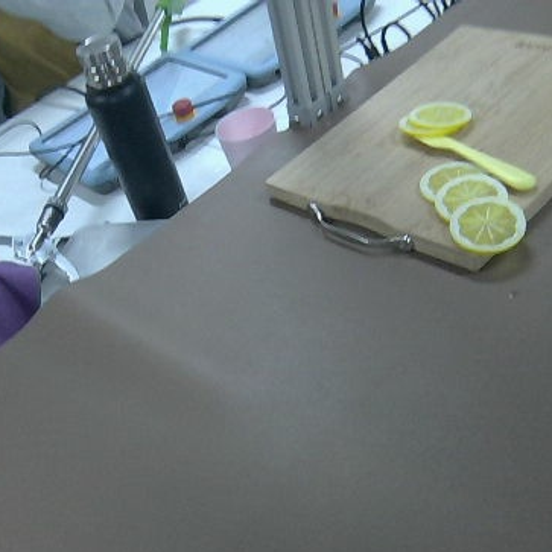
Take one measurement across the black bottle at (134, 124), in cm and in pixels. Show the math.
Physical size ≈ 6.8 cm
Edge pixels: (100, 138), (155, 117)
Size in the image = √((155 - 100)² + (138 - 117)²) = 59 px
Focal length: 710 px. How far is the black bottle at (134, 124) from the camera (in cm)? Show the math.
Depth = focal length · physical size / size in the image = 710 · 6.8 / 59 = 81.8 cm
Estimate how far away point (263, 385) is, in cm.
53.6
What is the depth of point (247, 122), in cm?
87.4
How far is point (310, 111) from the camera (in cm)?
75.4
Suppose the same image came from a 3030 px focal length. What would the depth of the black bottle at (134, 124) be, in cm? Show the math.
Depth = focal length · physical size / size in the image = 3030 · 6.8 / 59 = 349.2 cm
